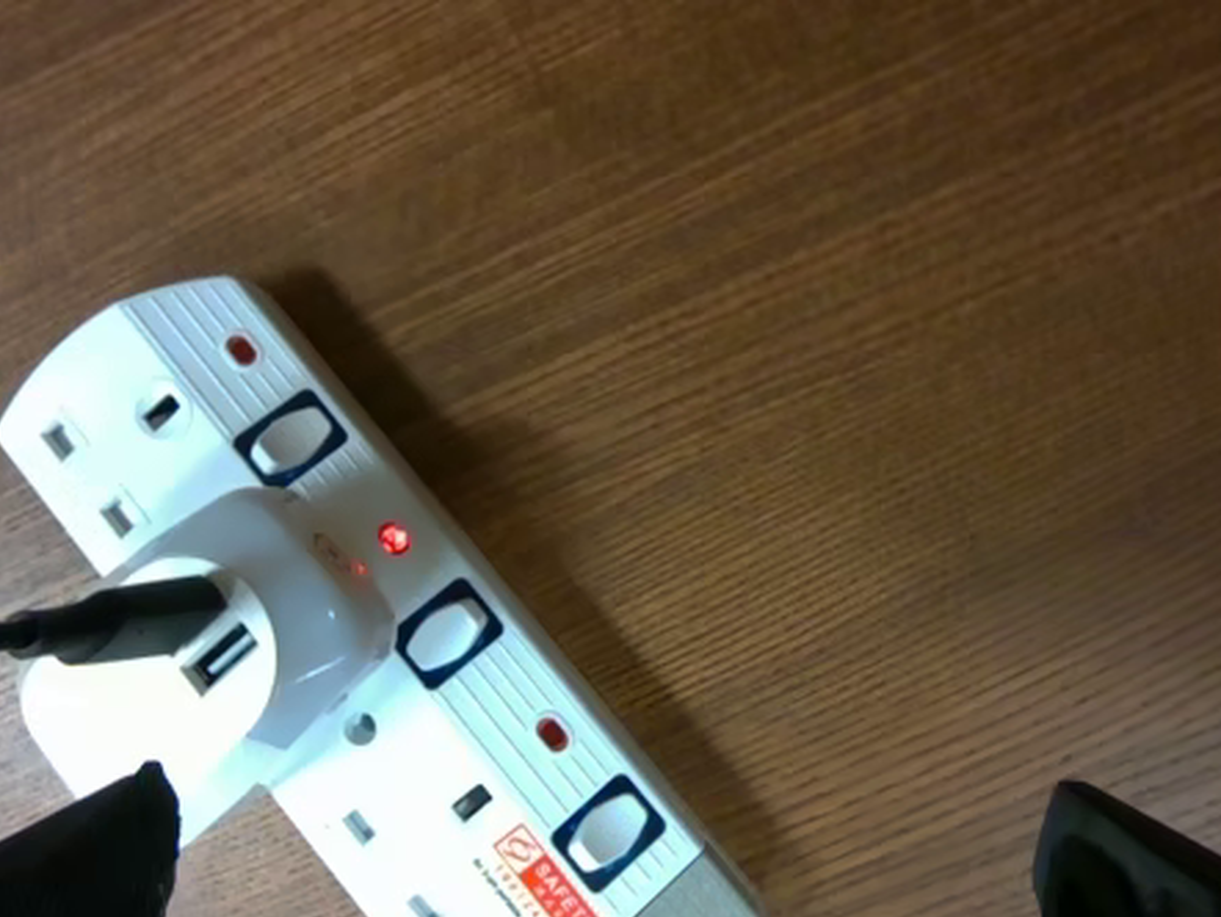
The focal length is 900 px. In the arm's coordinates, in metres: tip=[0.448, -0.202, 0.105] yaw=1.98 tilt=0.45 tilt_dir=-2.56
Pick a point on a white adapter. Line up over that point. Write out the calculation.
White adapter: at (374, 694)
Where the gripper would land: (651, 649)
Gap right in the image ≈ -0.057 m
Gap up in the image ≈ -0.007 m
Image right, in the arm's axes = (cos(yaw), sin(yaw)) = (cos(1.98), sin(1.98)) = (-0.398, 0.917)
Image up, in the arm's axes = (-sin(yaw), cos(yaw)) = (-0.917, -0.398)
Move = gap right · image right + gap up · image up = -0.057 · (-0.398, 0.917) + (-0.007) · (-0.917, -0.398) = (0.029, -0.049) m
Target = tip + move = (0.448, -0.202) + (0.029, -0.049) = (0.477, -0.251) m
Distance to move = √(0.029² + (-0.049)²) = 0.057 m
Already lined up (within 0.02 m)? 0.057 ≥ 0.02, so no
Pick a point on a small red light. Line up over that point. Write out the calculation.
Small red light: at (551, 730)
Where the gripper would land: (651, 649)
Gap right in the image ≈ -0.021 m
Gap up in the image ≈ -0.015 m
Image right, in the arm's axes = (cos(yaw), sin(yaw)) = (cos(1.98), sin(1.98)) = (-0.398, 0.917)
Image up, in the arm's axes = (-sin(yaw), cos(yaw)) = (-0.917, -0.398)
Move = gap right · image right + gap up · image up = -0.021 · (-0.398, 0.917) + (-0.015) · (-0.917, -0.398) = (0.022, -0.013) m
Target = tip + move = (0.448, -0.202) + (0.022, -0.013) = (0.470, -0.215) m
Distance to move = √(0.022² + (-0.013)²) = 0.026 m
Already lined up (within 0.02 m)? 0.026 ≥ 0.02, so no
